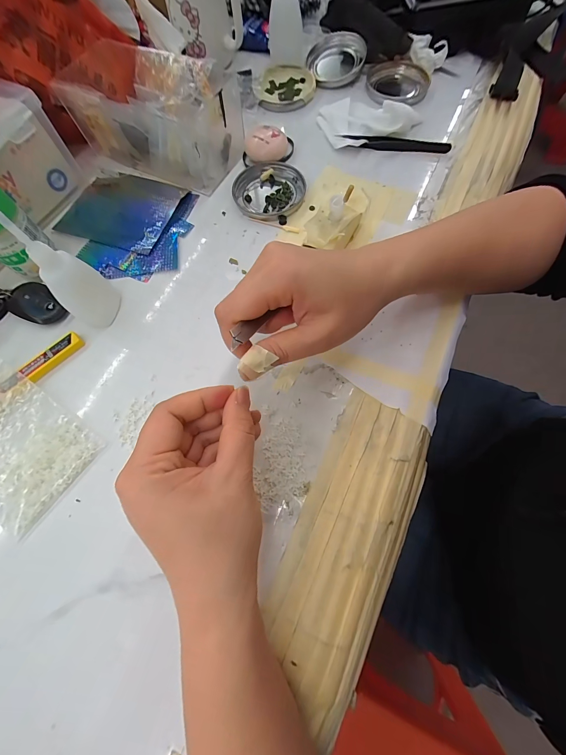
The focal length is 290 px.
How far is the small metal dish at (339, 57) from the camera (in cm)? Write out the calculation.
Opposite edges: (306, 60), (365, 60)
Real size parallel to the image plane ≈ 7.9 cm
Apparent size = 365 - 306 = 59 px
Depth = focal length * real size / apparent size = 290 * 7.9 / 59 = 38.8 cm
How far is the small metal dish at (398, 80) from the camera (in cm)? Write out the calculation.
Opposite edges: (365, 82), (430, 82)
Real size parallel to the image plane ≈ 8.4 cm
Apparent size = 430 - 365 = 65 px
Depth = focal length * real size / apparent size = 290 * 8.4 / 65 = 37.5 cm
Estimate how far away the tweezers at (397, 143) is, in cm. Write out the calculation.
Opposite edges: (343, 138), (451, 144)
Real size parallel to the image plane ≈ 12.6 cm
Apparent size = sqrt((451 - 343)^2 + (144 - 138)^2) = 108 px
Depth = focal length * real size / apparent size = 290 * 12.6 / 108 = 33.8 cm
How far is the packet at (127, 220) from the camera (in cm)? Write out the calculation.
Opposite edges: (54, 229), (184, 193)
Real size parallel to the image plane ≈ 15.2 cm
Apparent size = sqrt((184 - 54)^2 + (229 - 193)^2) = 135 px
Depth = focal length * real size / apparent size = 290 * 15.2 / 135 = 32.7 cm
